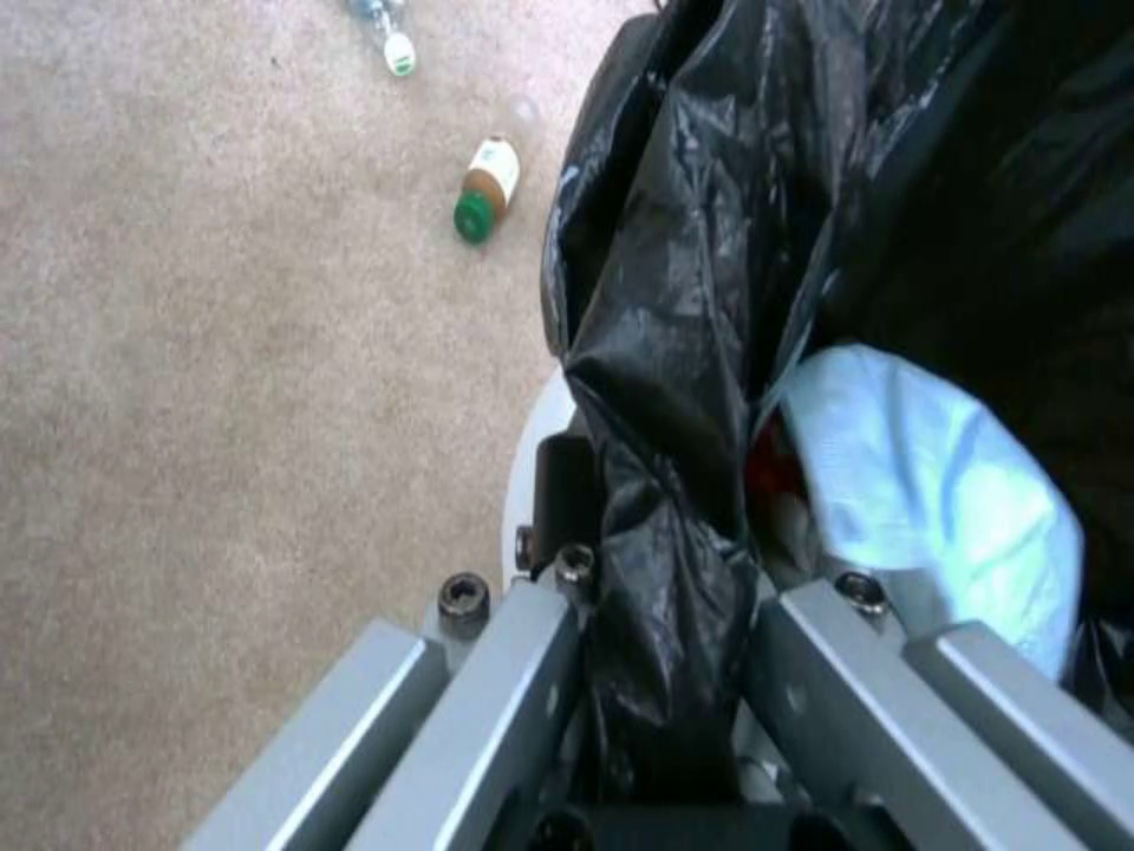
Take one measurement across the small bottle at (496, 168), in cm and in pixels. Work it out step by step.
True span ≈ 5.1 cm
Edges: (473, 158), (518, 178)
Apparent span = √((518 - 473)² + (178 - 158)²) = 49 px
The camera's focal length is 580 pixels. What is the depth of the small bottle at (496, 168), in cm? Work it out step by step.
Depth = focal length · true span / apparent span = 580 · 5.1 / 49 = 60.4 cm
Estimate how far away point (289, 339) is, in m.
0.514
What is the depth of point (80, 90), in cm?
54.0
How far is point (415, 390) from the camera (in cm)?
53.9
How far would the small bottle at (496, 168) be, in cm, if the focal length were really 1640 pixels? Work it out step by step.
Depth = focal length · true span / apparent span = 1640 · 5.1 / 49 = 170.7 cm
